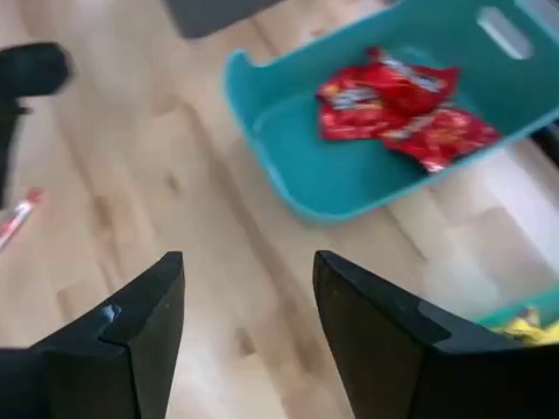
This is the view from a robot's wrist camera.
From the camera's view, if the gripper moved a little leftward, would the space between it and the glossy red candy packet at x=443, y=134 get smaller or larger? Larger
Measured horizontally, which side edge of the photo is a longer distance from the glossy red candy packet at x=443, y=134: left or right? Left
